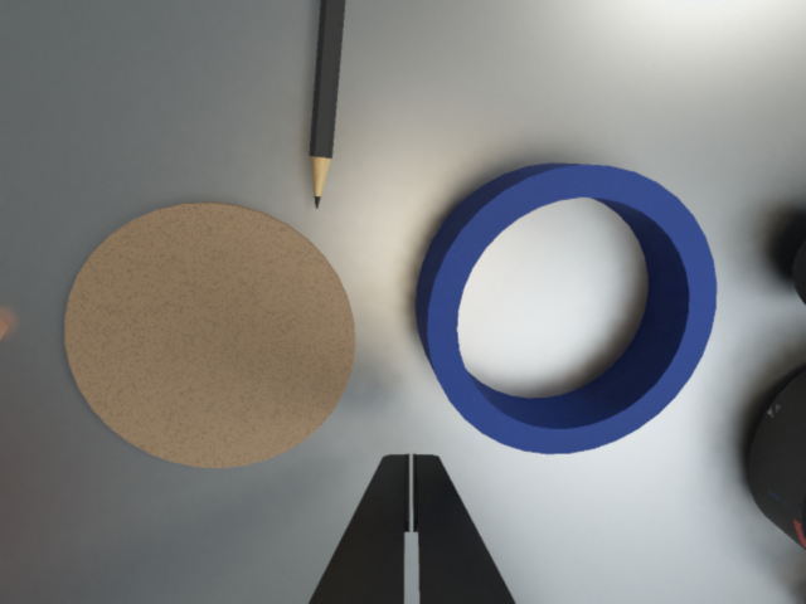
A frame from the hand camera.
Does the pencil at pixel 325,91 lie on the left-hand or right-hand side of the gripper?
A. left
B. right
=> A. left
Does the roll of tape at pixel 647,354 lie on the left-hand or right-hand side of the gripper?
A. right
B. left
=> A. right
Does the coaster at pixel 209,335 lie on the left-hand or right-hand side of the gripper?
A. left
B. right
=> A. left
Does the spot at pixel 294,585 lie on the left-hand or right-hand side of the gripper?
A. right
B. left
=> B. left
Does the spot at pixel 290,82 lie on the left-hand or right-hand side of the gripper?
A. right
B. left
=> B. left
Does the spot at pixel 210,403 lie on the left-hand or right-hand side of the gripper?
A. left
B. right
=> A. left
